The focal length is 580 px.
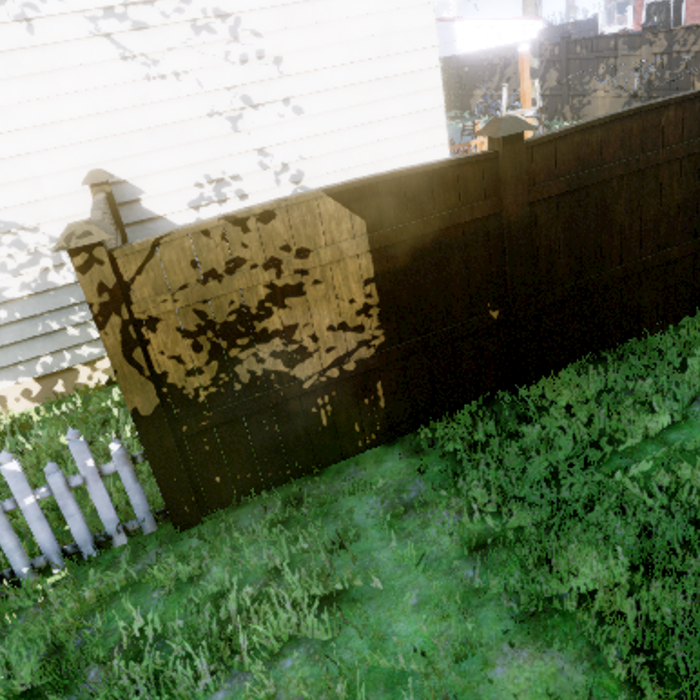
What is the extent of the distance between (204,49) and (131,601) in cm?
545

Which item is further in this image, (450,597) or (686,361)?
(686,361)

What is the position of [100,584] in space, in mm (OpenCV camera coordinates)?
(-1865, 1719, 4550)

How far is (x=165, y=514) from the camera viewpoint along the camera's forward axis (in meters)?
4.92

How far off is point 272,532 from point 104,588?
1.28 metres

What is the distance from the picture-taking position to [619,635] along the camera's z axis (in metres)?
3.41

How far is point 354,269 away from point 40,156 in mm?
3966

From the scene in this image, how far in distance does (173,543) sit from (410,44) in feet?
20.3

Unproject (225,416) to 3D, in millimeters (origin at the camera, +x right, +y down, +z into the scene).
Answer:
(-980, 492, 4641)

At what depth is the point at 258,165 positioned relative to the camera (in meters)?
6.91

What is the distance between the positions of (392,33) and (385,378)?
4.53 meters

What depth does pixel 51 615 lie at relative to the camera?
4402mm

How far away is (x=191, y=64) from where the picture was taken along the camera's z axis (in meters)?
6.18

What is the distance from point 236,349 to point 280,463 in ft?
3.75

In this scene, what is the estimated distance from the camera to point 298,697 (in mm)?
3545

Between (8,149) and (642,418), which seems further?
(8,149)

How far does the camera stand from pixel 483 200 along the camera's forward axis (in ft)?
15.5

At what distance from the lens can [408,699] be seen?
3.42 m

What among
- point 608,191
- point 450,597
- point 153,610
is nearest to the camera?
point 450,597

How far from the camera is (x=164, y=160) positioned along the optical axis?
6503 mm

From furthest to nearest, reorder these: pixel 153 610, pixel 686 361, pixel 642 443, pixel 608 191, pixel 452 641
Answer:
pixel 686 361, pixel 608 191, pixel 642 443, pixel 153 610, pixel 452 641

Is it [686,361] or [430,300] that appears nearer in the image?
[430,300]

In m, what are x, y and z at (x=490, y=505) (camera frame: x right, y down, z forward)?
(1.04, 1.12, 4.46)
